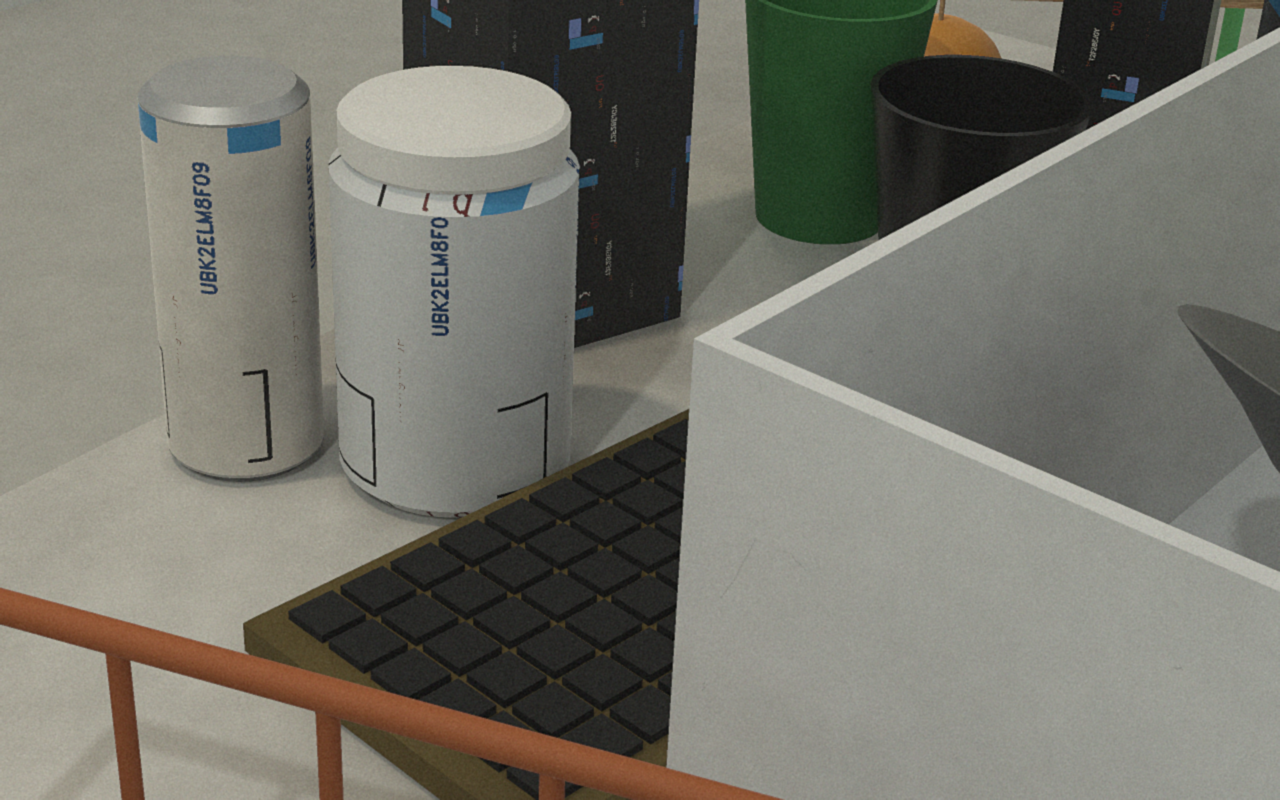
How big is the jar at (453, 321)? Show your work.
True span ~ 14.6 cm
Endpoints: (453, 66), (453, 517)
Apparent span = 517 - 66 = 451 px
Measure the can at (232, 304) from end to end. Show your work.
True span ~ 13.9 cm
Endpoints: (222, 56), (240, 481)
Apparent span = sqrt((240 - 222)**2 + (481 - 56)**2) = 425 px
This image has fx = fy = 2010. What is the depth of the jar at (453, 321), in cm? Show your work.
Distance = focal length * true span / apparent span = 2010 * 14.6 / 451 = 65.1 cm
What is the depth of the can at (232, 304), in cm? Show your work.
Distance = focal length * true span / apparent span = 2010 * 13.9 / 425 = 65.7 cm
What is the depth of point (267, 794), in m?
0.541
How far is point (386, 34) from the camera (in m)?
2.818
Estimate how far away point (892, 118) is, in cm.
76.0
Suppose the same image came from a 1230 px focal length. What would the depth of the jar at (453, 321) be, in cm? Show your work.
Distance = focal length * true span / apparent span = 1230 * 14.6 / 451 = 39.8 cm
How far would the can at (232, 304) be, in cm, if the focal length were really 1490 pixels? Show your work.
Distance = focal length * true span / apparent span = 1490 * 13.9 / 425 = 48.7 cm
